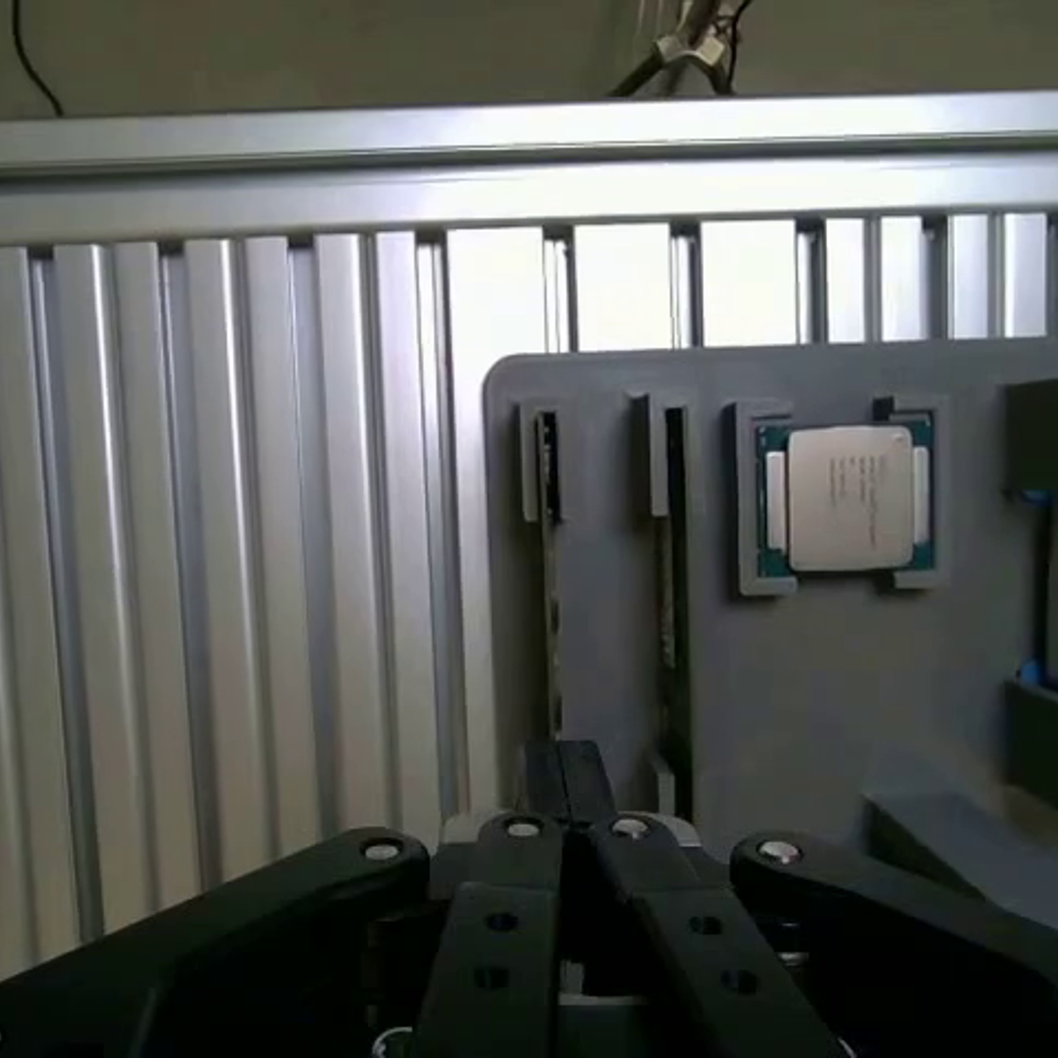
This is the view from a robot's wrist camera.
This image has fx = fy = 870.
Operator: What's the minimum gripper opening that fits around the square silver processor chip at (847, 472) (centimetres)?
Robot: I'd say 3.8 cm.
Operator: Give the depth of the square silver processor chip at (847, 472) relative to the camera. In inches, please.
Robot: Its depth is about 10.0 in.
